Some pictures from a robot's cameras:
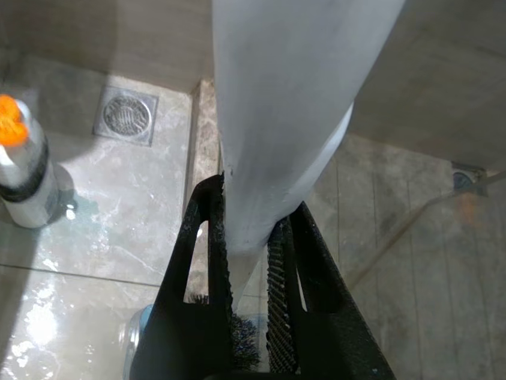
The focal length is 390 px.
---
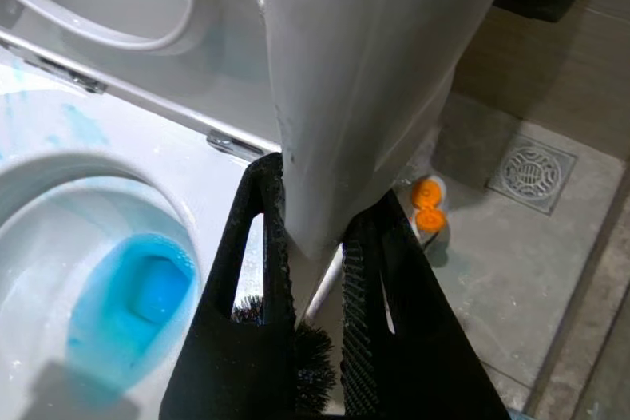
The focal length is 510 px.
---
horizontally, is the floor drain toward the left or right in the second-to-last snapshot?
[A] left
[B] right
A
